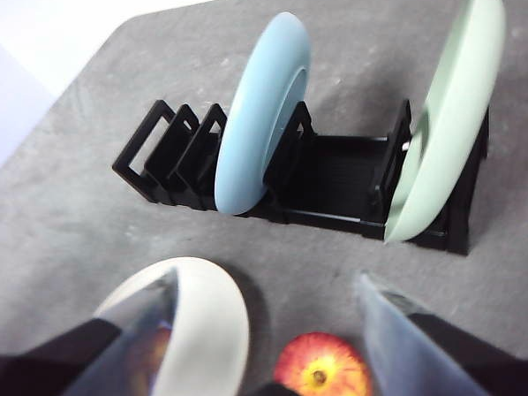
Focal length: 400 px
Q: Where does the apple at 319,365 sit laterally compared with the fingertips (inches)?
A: 1.4 inches to the right, roughly.
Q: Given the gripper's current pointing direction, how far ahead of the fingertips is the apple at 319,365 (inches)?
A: 4.2 inches ahead.
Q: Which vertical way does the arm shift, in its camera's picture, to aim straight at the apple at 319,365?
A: Move down in the image.
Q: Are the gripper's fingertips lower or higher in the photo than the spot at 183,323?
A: In the photo, the gripper's fingertips appear higher than the spot at 183,323.
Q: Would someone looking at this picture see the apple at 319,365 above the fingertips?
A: No.
